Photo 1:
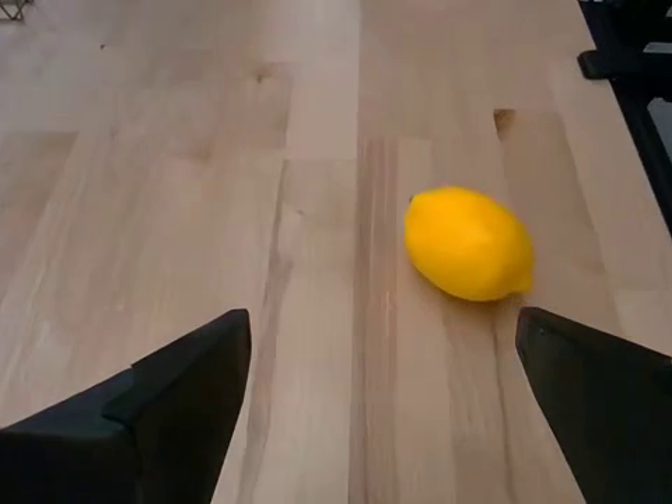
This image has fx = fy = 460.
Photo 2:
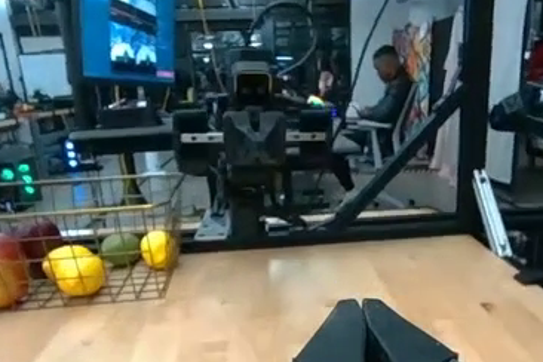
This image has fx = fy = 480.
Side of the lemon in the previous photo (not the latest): right.
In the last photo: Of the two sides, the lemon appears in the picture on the left.
